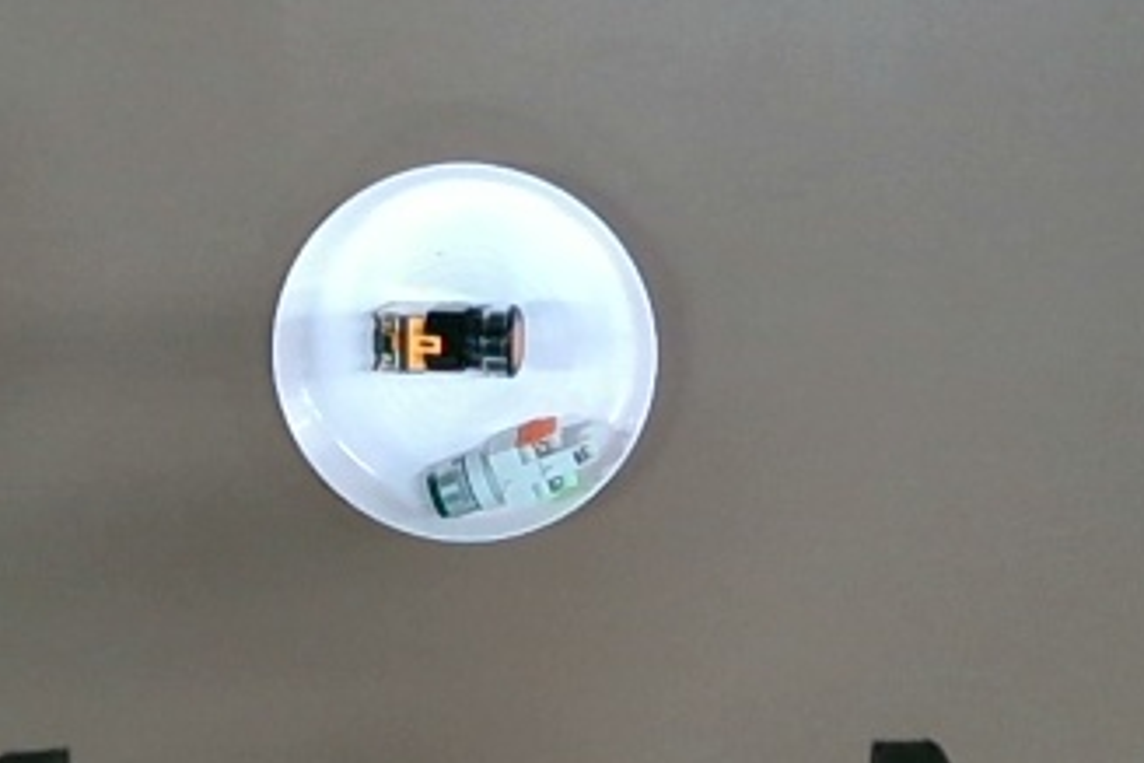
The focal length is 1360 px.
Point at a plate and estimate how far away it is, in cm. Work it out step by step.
Position in the image: (456, 229)
Edges: (274, 353), (655, 353)
Apparent span = 655 - 274 = 381 px
Physical span: about 18.4 cm
Depth = focal length * physical span / apparent span = 1360 * 18.4 / 381 = 65.7 cm
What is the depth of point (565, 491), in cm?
65.3
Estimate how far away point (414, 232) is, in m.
0.66
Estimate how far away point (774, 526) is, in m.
0.68
